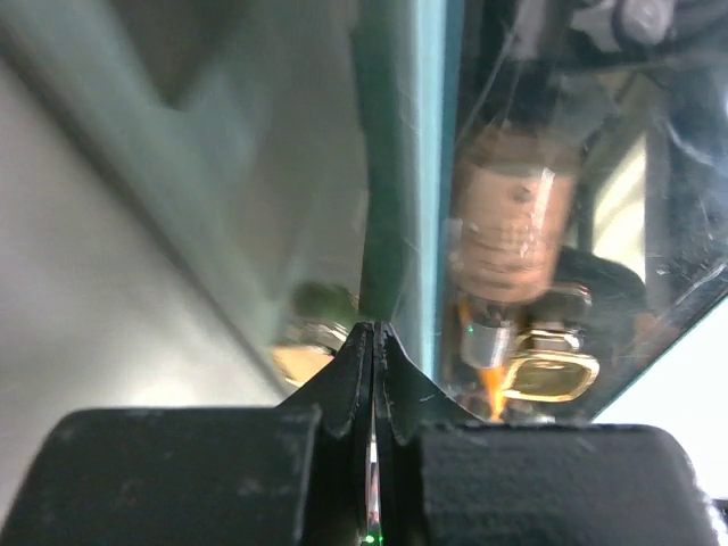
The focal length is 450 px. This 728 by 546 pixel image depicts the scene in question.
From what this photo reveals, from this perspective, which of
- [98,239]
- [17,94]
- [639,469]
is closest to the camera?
[639,469]

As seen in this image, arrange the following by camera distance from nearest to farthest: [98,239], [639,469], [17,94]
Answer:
[639,469] → [17,94] → [98,239]

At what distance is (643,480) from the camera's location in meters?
0.03

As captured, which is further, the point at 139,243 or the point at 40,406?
the point at 139,243

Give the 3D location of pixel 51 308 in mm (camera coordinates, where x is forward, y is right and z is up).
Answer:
(97, -70, -8)

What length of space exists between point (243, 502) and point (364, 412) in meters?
0.05

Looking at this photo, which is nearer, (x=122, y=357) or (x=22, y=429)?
(x=22, y=429)

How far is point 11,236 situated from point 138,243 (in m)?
0.04

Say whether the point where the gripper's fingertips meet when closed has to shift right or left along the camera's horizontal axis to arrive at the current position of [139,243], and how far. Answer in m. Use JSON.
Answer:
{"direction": "left", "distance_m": 0.065}

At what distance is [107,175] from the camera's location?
4.24 inches

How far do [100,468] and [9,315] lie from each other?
7.7cm

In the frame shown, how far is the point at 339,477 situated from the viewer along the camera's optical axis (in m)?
0.05

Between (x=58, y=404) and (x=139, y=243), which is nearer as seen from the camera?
(x=58, y=404)

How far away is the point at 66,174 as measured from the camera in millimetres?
96

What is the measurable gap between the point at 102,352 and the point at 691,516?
0.405 ft

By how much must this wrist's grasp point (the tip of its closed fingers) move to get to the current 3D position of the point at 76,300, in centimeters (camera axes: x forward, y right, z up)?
(-4.6, -7.0, 1.3)

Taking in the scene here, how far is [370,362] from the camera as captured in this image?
0.10 metres

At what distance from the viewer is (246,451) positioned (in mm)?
32

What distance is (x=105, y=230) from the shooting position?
0.357 feet

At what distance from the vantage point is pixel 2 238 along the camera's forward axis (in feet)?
0.28

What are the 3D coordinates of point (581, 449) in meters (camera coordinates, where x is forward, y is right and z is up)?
(0.032, 0.015, -0.013)

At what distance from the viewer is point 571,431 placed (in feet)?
0.11

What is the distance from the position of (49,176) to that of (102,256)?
24mm

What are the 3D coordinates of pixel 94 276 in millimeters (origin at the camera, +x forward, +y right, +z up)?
(108, -67, -1)

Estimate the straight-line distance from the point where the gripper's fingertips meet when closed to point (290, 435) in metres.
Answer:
0.12
